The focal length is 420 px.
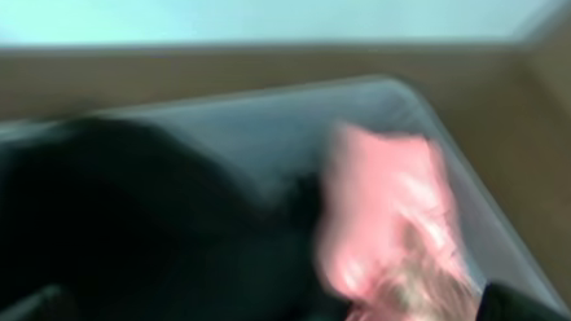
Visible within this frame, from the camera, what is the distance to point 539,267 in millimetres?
527

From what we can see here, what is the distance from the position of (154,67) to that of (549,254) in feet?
1.748

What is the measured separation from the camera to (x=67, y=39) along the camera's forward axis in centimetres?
39.2

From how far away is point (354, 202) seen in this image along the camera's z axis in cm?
29.2

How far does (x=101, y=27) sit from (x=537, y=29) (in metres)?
0.796

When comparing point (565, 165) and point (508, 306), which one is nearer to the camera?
point (508, 306)

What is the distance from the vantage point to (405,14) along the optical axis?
2.026 ft

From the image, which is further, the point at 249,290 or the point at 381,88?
the point at 381,88

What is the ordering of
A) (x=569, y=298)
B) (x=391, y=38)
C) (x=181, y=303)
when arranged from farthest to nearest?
(x=391, y=38), (x=569, y=298), (x=181, y=303)

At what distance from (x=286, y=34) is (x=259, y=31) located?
4.2cm

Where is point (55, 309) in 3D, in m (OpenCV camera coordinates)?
(-0.049, 0.032, 0.087)

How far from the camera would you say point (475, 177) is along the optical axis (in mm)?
569

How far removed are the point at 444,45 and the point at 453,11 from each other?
0.080 meters

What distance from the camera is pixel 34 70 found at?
1.205 feet

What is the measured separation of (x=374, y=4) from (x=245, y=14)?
19.3 cm

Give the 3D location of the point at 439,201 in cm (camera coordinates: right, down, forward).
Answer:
(10.8, 2.9, 30.1)

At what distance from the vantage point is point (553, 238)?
0.571 metres

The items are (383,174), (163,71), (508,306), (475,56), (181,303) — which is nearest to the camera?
(508,306)

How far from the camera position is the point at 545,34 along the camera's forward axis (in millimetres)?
811

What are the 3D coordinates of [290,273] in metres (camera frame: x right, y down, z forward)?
(0.003, 0.065, 0.242)

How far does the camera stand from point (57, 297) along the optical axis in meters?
0.089

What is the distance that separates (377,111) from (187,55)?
0.224 m

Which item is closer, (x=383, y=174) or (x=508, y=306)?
(x=508, y=306)
